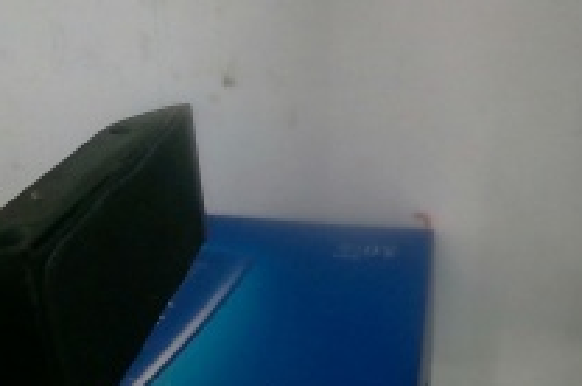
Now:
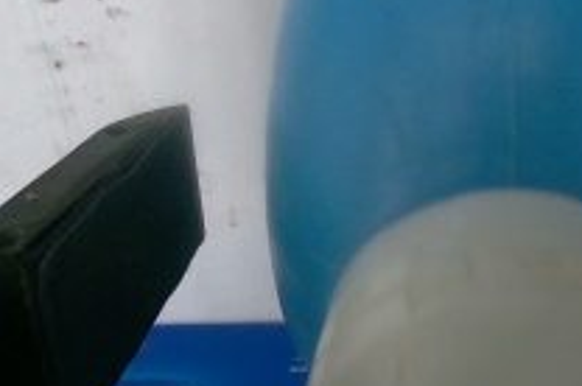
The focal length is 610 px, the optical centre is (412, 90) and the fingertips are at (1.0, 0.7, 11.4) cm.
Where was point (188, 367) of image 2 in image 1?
[240, 243]
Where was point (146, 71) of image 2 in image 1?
out of view
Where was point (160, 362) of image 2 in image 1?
[215, 239]
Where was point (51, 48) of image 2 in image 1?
out of view
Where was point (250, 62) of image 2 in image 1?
out of view
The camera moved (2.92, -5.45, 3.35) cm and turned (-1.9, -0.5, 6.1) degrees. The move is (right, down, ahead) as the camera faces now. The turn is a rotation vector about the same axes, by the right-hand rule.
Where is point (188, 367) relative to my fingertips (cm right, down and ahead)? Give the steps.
Same point in image 1: (240, 243)
Lens distortion: small
With the camera's turn undone = (240, 243) rotated by (1.9, 0.5, -6.1) degrees = (263, 238)
Parallax in y = 238 - 367 = -129 px
Pixels from centre = 238 - 90 = 148 px
Depth = (focal length * move down - pixels from centre * move ahead) / parallax = (610 * (-5.45) - 148 * 3.35) / (-129) = (-3324.5 - 495.8) / (-129) = -3820.3 / (-129) = 29.6 cm
Right of the camera ~ -10.9 cm
Down from the camera ~ 13.6 cm
Offset = (right, down, depth) - fingertips = (-10.9, 13.6, 29.6) - (1.0, 0.7, 11.4) = (-11.9, 12.9, 18.2) cm
Between the fingers? no
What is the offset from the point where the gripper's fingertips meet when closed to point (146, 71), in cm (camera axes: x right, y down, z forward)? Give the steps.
Same point in image 1: out of view, so can't triangulate
Depth by eye ~ 29.1 cm
Right of the camera = (x - centre x) * depth / focal length = (146 - 412) * 29.1 / 610 = -12.7 cm
Down from the camera = (y - centre y) * depth / focal length = (71 - 90) * 29.1 / 610 = -0.9 cm
Offset = (right, down, depth) - fingertips = (-12.7, -0.9, 29.1) - (1.0, 0.7, 11.4) = (-13.7, -1.6, 17.7) cm
Between the fingers? no
